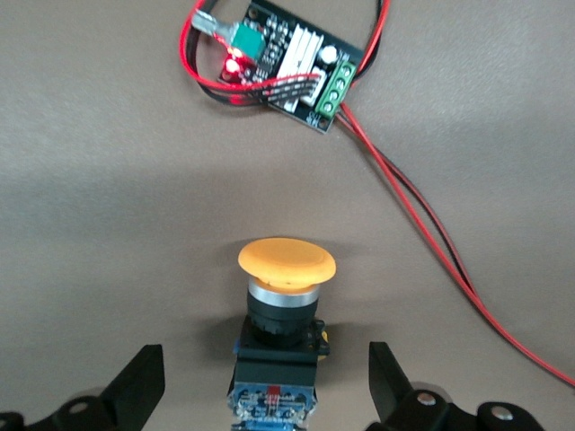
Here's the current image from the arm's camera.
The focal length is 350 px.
### Which is closer to where the photo was taken from, point (274, 72) or point (199, 274)?
Looks like point (274, 72).

### Determine whether point (338, 286) or the yellow-capped button near (286, 262) is closer to the camera.
It's the yellow-capped button near (286, 262).

### What is the depth value of point (300, 122)?
Roughly 14.8 centimeters.

### How far does the camera sit from point (546, 350)?
Somewhere near 17.4 centimeters.

### Guess how far point (205, 162) is from the lens.
Depth: 14.9 centimeters.

### the camera and point (395, 298) less than 20 centimeters apart? (yes/no)
yes

